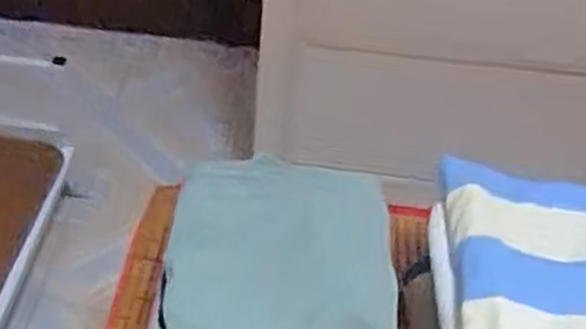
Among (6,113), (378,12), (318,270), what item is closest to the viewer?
(318,270)

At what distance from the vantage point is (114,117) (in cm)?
206.2

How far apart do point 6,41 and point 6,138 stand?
0.650 m

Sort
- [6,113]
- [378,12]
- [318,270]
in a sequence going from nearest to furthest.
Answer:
1. [318,270]
2. [378,12]
3. [6,113]

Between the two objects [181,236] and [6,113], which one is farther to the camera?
[6,113]

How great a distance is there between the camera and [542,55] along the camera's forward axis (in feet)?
5.566

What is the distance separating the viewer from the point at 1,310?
1.639 meters

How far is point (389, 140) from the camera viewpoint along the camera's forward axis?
6.256 feet

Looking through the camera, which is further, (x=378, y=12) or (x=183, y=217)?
(x=378, y=12)

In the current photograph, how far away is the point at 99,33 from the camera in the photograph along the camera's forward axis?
2372 millimetres

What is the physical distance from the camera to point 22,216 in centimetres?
168.8

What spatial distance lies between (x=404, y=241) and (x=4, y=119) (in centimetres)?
103.7

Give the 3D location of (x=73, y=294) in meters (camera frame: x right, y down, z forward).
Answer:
(-0.434, 0.259, 1.692)

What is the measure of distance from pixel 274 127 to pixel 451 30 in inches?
18.24

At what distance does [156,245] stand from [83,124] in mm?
985

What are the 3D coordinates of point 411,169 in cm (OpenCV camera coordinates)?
(25.1, 1.0, 192.6)

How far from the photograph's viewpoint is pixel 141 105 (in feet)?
6.953

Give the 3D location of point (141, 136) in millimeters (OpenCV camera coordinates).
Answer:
(-360, -66, 2043)

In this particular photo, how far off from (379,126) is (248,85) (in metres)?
0.456

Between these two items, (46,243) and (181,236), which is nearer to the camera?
(181,236)

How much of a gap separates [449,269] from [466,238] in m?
0.037

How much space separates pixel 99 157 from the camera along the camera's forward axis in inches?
77.19

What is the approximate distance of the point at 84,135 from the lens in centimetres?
199.0
